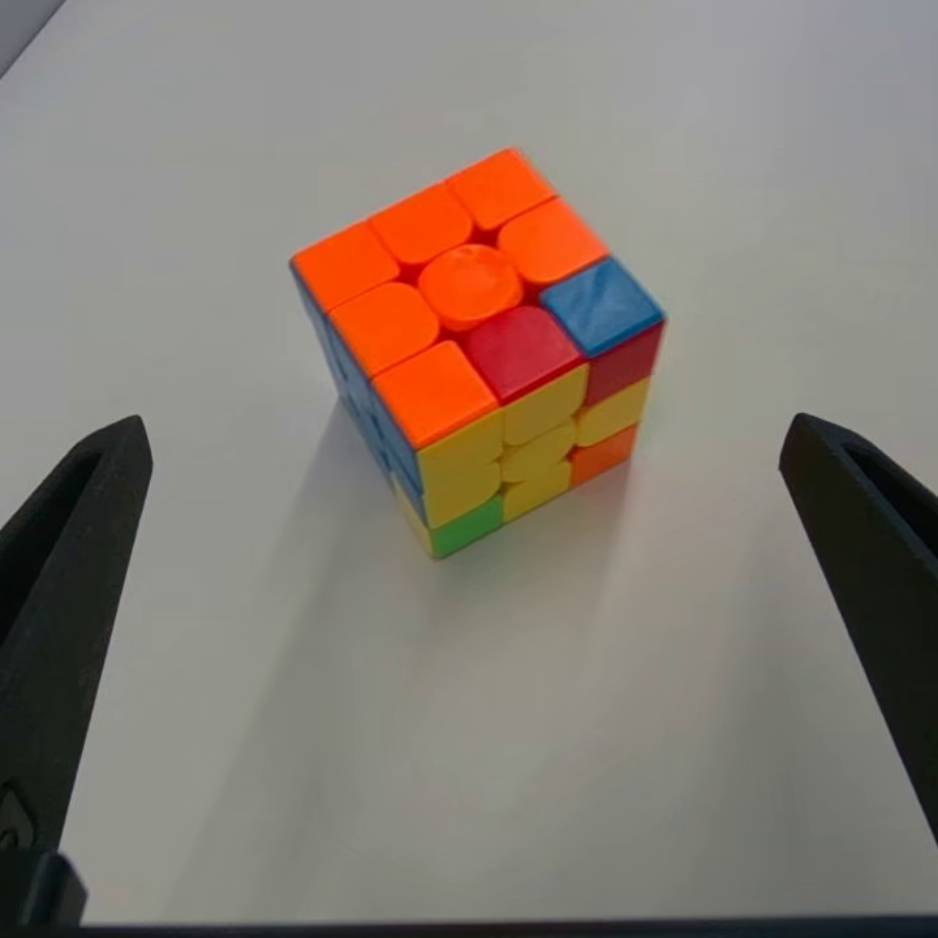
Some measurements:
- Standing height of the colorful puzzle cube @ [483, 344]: 65 millimetres
